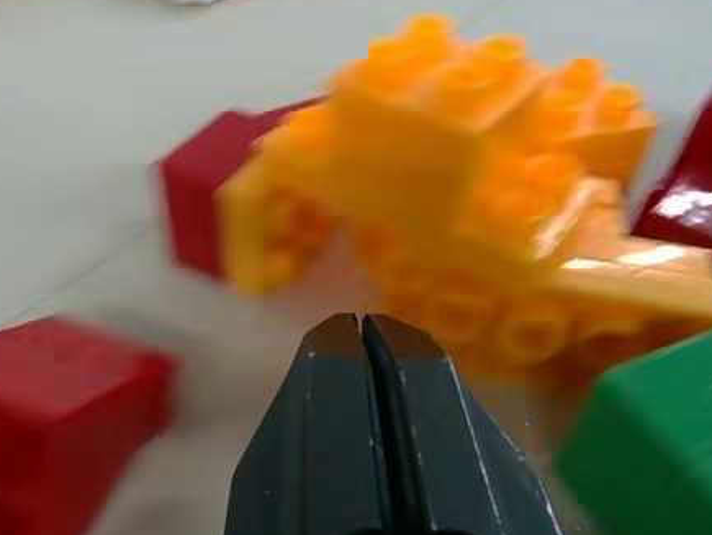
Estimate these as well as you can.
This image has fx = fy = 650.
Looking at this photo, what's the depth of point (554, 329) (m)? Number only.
0.122

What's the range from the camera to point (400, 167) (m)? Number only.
0.118

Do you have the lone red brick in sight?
Yes.

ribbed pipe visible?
No.

